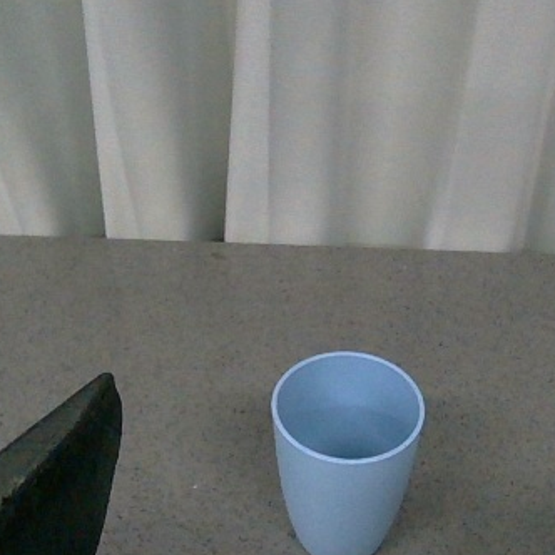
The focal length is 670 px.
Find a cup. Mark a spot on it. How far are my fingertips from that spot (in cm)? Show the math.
Where the fingertips would meet: pixel (387, 397), depth: about 10.2 cm
Cup: pixel (350, 410), depth: about 38.9 cm
Ahead = object depth - fingertip depth = 38.9 - 10.2 = 28.7 cm
Right of the fingertips: about 0.3 cm
Down from the fingertips: about 6.8 cm
Total distance = sqrt(ahead^2 + right^2 + down^2) = sqrt(28.7^2 + 0.3^2 + 6.8^2) = 29.5 cm
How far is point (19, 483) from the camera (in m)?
0.07
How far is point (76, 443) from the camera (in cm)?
8.4
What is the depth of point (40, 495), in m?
0.08
